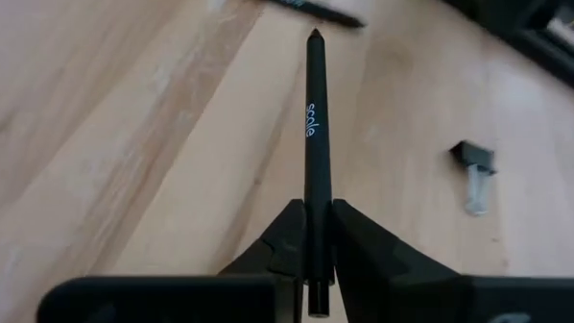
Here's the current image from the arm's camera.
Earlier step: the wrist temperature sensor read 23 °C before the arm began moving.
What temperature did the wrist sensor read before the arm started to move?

23 °C

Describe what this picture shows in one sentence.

A black gripper holds a slim black pen with white lettering above a light wooden surface, with a few dark objects blurred in the background.

If I'm looking through this camera, how far away is the slim black pen at (315, 167)? (Unit: cm)

10.9cm

Relative to the camera, is the spot at (336, 157) farther off than the spot at (172, 136)? Reply YES or NO.

YES

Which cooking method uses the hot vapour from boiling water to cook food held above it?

Steaming

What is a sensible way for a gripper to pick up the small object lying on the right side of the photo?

Pinch it gently by its sides

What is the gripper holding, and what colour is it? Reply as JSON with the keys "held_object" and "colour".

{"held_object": "pen", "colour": "black"}

